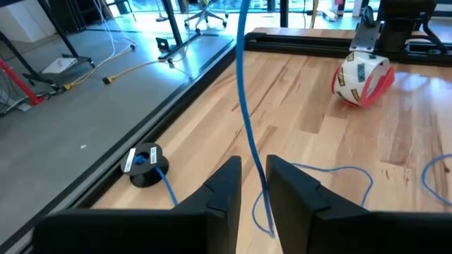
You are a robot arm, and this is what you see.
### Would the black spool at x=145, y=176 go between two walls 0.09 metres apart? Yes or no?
yes

